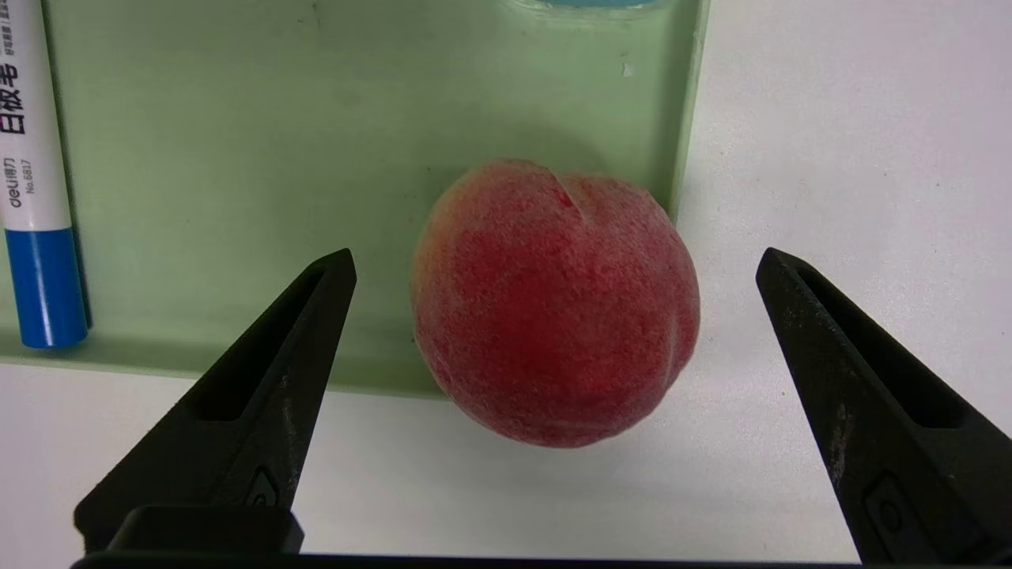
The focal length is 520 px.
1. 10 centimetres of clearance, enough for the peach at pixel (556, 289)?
yes
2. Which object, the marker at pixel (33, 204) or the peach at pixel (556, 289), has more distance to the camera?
the marker
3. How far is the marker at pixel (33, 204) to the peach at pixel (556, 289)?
159 millimetres
